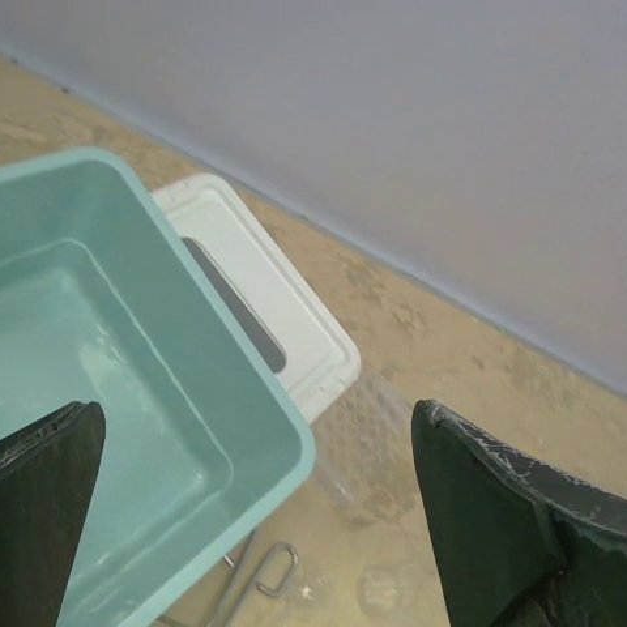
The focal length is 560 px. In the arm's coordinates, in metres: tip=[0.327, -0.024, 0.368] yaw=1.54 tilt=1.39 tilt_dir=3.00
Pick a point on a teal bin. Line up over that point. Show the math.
Teal bin: pixel (13, 294)
Spot straight below the gripper: (43, 561)
Gap right in the image ≈ -0.068 m
Gap up in the image ≈ 0.209 m
Image right, in the arm's axes = (cos(yaw), sin(yaw)) = (cos(1.54), sin(1.54)) = (0.031, 1.000)
Image up, in the arm's axes = (-sin(yaw), cos(yaw)) = (-1.000, 0.031)
Move = gap right × image right + gap up × image up = -0.068 × (0.031, 1.000) + 0.209 × (-1.000, 0.031) = (-0.211, -0.062) m
Goal = tip + move = (0.327, -0.024) + (-0.211, -0.062) = (0.116, -0.086) m
Length of the move = √((-0.211)² + (-0.062)²) = 0.220 m
Already lined up (within 0.02 m)? 0.220 ≥ 0.02, so no
